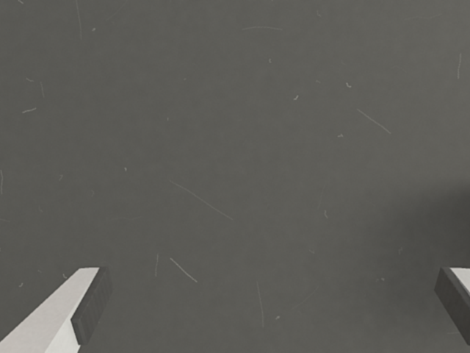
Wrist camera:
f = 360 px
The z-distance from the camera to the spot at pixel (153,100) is 19 cm.
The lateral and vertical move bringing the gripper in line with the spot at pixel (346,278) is 4 cm right and 7 cm down.
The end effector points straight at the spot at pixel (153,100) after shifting 6 cm left and 1 cm up.
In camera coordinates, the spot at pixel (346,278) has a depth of 18 cm.
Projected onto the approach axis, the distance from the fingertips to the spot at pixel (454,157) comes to 10 cm.
